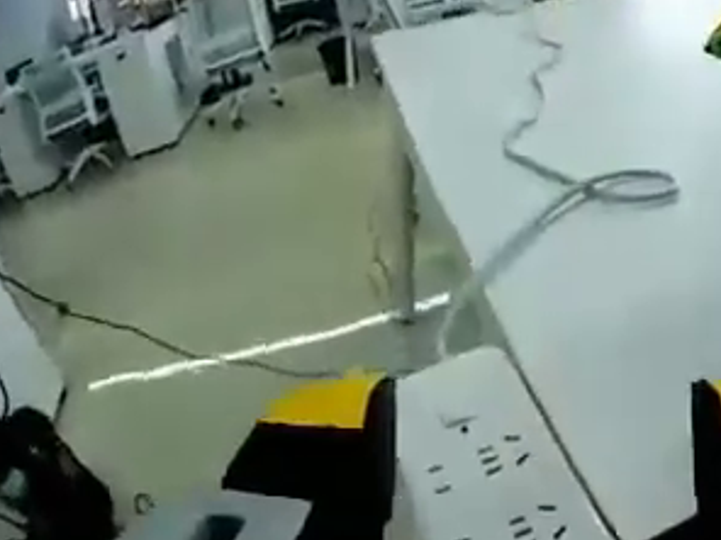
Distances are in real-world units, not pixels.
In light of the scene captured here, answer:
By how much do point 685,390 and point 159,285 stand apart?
6.505 ft

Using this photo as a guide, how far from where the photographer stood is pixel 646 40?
0.647m

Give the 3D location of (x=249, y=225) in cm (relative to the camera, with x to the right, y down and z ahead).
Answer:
(-47.3, -16.7, 213.1)

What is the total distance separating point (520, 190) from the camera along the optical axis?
1.363 ft

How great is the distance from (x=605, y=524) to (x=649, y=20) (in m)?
0.888

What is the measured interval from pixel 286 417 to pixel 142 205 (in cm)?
282.9

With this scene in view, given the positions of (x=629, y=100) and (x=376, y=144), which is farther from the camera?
(x=376, y=144)

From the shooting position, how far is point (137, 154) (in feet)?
10.903

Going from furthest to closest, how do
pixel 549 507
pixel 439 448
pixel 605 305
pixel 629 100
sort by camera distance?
1. pixel 629 100
2. pixel 605 305
3. pixel 439 448
4. pixel 549 507

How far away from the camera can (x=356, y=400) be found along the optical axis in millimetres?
102

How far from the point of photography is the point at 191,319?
171.7 cm

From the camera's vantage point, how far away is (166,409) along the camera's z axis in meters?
1.408

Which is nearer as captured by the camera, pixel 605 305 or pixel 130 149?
pixel 605 305

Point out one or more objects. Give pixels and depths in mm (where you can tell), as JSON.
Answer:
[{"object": "white cable", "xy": [563, 183]}, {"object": "floor", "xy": [208, 244], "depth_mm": 2095}]

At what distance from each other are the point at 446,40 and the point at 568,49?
279mm

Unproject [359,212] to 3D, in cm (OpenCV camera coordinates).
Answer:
(-0.4, -21.4, 194.4)

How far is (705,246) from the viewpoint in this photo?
0.291 meters

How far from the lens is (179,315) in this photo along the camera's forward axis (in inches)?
69.44
